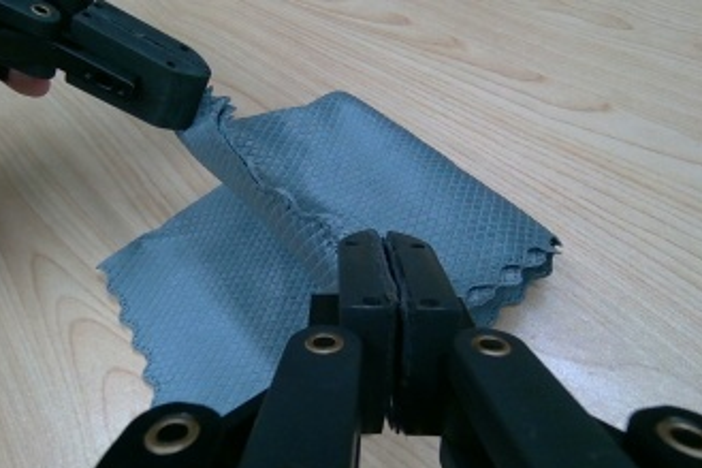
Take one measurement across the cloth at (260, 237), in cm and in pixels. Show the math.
Actual size ≈ 14.4 cm
Endpoints: (110, 288), (462, 171)
Apparent size = √((462 - 110)² + (288 - 171)²) = 371 px
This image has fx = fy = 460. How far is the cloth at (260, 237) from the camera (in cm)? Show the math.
Distance from the camera = focal length · actual size / apparent size = 460 · 14.4 / 371 = 17.9 cm
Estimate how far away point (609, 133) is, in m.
0.194
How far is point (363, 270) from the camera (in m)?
0.087
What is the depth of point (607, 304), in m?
0.155
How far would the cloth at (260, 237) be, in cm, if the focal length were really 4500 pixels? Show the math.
Distance from the camera = focal length · actual size / apparent size = 4500 · 14.4 / 371 = 174.7 cm
